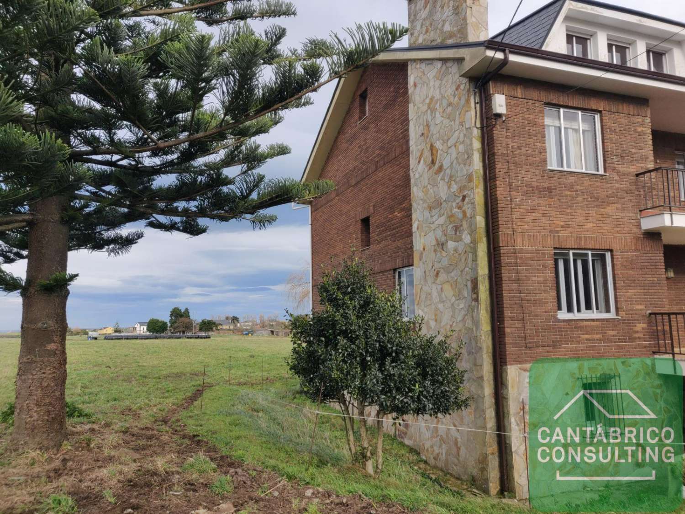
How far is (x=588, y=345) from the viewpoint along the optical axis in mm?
8758

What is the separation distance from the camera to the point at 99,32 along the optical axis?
24.6ft

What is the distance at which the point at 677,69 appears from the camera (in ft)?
41.1

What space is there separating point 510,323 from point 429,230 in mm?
2621

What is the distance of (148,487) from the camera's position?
20.0 ft

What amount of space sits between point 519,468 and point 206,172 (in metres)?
7.70

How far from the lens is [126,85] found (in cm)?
655

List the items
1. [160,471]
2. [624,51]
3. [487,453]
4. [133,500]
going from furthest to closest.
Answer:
[624,51], [487,453], [160,471], [133,500]

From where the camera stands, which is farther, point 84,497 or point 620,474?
point 620,474

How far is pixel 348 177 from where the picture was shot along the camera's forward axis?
45.6ft

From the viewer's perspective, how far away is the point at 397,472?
8.47 meters

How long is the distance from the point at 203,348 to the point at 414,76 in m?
23.7

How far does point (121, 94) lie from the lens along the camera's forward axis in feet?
22.2

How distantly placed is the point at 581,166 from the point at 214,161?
7276 mm

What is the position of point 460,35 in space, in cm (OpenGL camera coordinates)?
(242, 453, -992)

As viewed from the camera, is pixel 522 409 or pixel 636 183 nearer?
pixel 522 409

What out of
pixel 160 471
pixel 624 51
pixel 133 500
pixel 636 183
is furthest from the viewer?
pixel 624 51

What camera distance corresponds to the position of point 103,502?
550 centimetres

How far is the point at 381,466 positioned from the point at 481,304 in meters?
3.20

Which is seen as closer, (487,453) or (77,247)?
(487,453)

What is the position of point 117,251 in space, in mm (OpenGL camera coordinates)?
(-5391, 120, -11586)

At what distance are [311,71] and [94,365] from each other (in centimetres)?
1909

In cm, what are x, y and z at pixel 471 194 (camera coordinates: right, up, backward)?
(234, 113, -878)
